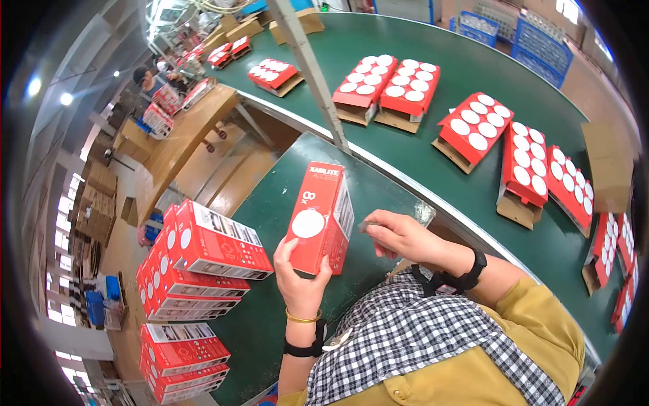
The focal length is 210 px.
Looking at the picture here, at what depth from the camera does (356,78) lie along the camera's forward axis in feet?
2.554

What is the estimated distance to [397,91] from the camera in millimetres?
697

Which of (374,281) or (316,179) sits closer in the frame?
(316,179)

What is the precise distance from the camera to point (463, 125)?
1.898 ft

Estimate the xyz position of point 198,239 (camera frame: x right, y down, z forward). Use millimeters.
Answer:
(-304, 81, 399)

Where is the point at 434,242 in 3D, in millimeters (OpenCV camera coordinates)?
(150, 56, 273)

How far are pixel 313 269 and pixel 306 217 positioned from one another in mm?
82

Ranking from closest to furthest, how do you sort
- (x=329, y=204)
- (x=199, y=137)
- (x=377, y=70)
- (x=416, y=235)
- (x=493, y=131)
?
(x=416, y=235) → (x=329, y=204) → (x=493, y=131) → (x=377, y=70) → (x=199, y=137)

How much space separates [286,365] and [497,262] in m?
0.399

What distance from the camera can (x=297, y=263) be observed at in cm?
29.9

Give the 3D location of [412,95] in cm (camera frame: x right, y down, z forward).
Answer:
(30.9, -41.0, 67.1)

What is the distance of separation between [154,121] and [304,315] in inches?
73.35

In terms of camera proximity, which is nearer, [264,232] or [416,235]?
[416,235]

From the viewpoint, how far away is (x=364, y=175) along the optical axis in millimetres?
691

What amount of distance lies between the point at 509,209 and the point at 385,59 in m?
0.808

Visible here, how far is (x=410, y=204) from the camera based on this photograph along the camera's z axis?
0.603 metres

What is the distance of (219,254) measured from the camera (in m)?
0.440

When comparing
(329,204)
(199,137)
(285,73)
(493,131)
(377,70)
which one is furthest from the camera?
(199,137)

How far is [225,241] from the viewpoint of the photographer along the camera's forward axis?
500 mm

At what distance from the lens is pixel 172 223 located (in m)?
0.432

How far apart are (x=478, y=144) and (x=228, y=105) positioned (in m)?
1.422

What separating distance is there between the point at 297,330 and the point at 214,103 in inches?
61.85

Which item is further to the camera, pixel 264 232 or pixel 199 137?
pixel 199 137
